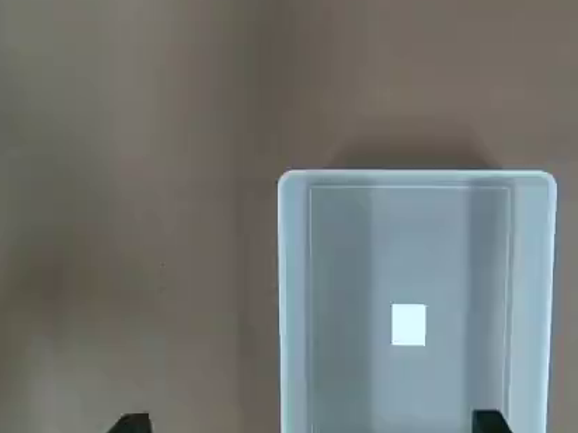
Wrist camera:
Please give distance of the white label located at 408,324 from pixel 486,220. (in millimetres) Just the number.
Answer:
137
Estimate depth: pixel 270,236. (in millimetres) Just the number.
Answer:
588
What's the length of the vector from pixel 270,236 to pixel 414,60? (in millimetres) Just the number.
Answer:
237
How far apart are pixel 112,74 and pixel 75,372 in real space, point to point? (in millimetres) Just the number.
Answer:
333
depth of the white label located at 408,324
(in millimetres) Just the number.
Answer:
570
Along the viewing direction, how far away is pixel 414,60? (in millimetres) Just the number.
Answer:
549
Estimate the distance that separates pixel 425,102 and pixel 205,224. (in millimetres) Just the number.
Answer:
267
does pixel 205,224 exceed 300 millimetres in distance from the camera
Return a boolean.
Answer:
True
